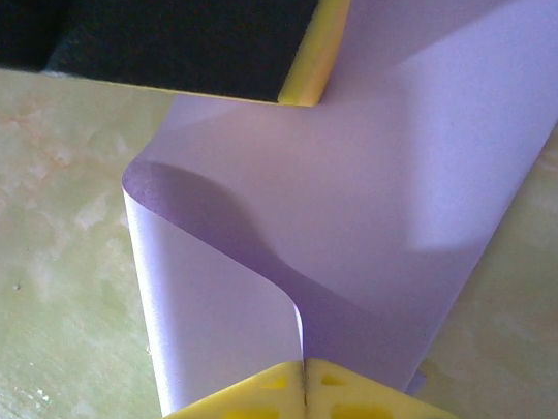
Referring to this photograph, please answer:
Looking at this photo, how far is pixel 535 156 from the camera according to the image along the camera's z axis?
3.71 inches

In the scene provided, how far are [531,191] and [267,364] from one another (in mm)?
80

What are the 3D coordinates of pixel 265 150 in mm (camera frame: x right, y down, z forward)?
(-4, -17, 115)

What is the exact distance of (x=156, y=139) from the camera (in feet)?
0.42

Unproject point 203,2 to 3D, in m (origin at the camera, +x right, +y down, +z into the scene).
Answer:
(-0.011, -0.031, 0.062)

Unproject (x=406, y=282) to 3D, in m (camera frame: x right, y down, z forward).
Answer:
(0.032, 0.019, 0.100)

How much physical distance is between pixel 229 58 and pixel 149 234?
0.235 ft

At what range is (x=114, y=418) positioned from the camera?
123 millimetres

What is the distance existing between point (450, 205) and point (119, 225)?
0.10 metres

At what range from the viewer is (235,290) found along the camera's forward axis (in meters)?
0.11

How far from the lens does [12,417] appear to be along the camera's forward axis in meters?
0.14

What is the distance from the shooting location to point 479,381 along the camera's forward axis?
0.304ft

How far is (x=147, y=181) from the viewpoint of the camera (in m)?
0.13

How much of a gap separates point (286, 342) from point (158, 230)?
0.05 meters

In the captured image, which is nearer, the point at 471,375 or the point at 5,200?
the point at 471,375

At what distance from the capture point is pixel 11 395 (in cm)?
13.7

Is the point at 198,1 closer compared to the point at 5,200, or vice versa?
the point at 198,1

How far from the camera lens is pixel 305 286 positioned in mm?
107

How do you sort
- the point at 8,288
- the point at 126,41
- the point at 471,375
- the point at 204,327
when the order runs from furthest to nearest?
the point at 8,288 → the point at 204,327 → the point at 471,375 → the point at 126,41

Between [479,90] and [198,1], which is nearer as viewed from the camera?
[198,1]

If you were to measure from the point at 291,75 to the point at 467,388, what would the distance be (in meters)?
0.08

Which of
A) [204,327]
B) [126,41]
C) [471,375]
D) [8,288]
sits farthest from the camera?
[8,288]

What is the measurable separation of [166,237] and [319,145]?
0.05 metres
